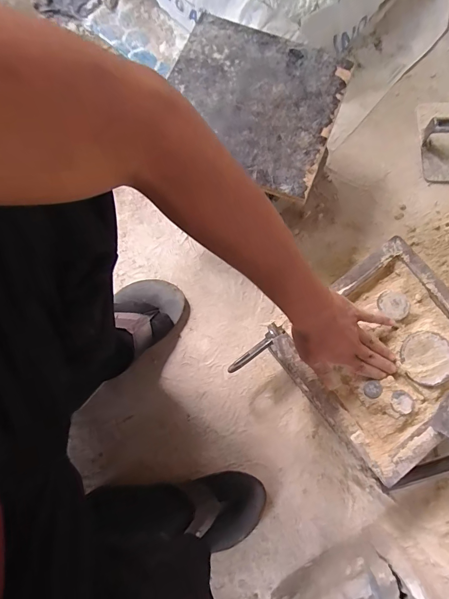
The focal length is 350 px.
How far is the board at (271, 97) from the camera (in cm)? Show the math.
Endpoints: (168, 79), (330, 133)
Real size ≈ 24.5 cm
Size in the image = √((330 - 168)² + (133 - 79)²) = 171 px
Depth = focal length · real size / size in the image = 350 · 24.5 / 171 = 50.1 cm
